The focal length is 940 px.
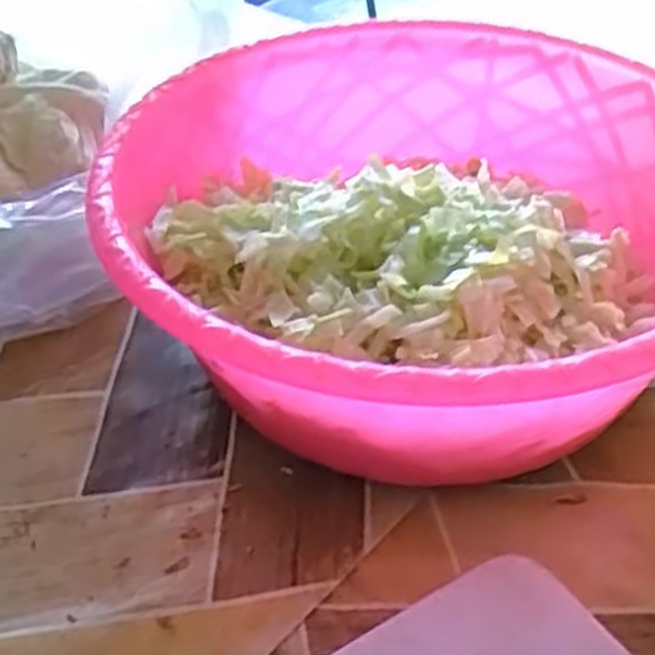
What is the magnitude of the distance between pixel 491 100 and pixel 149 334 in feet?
0.634

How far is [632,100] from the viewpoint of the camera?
15.91 inches

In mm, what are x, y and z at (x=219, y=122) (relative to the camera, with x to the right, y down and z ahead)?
(-46, -88, 412)

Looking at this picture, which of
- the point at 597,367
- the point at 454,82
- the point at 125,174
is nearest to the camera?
the point at 597,367

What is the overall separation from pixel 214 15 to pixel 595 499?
0.263 metres

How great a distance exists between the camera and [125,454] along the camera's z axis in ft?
1.176

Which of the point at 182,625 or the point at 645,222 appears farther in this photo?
the point at 645,222

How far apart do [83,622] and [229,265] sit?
136mm

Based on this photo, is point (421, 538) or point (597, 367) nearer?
point (597, 367)

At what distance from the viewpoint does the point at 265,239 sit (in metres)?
0.343

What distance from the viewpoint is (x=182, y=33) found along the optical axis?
1.433 feet

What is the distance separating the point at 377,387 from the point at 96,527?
13.3 cm

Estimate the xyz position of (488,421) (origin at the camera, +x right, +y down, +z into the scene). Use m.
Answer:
(0.048, 0.028, 0.281)

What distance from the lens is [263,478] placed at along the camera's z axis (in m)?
0.347

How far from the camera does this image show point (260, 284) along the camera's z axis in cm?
33.9

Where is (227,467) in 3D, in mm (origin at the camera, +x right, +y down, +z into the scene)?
(-37, 52, 349)

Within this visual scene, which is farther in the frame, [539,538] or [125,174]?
[125,174]

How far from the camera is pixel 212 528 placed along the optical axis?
0.330 metres

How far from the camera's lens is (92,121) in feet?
1.391

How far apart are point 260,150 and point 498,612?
0.774ft

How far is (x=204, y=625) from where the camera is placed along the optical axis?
0.302 meters

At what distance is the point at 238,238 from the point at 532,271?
0.109m

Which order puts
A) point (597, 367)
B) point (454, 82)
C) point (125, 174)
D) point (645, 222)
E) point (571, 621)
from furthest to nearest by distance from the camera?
point (454, 82) → point (645, 222) → point (125, 174) → point (571, 621) → point (597, 367)
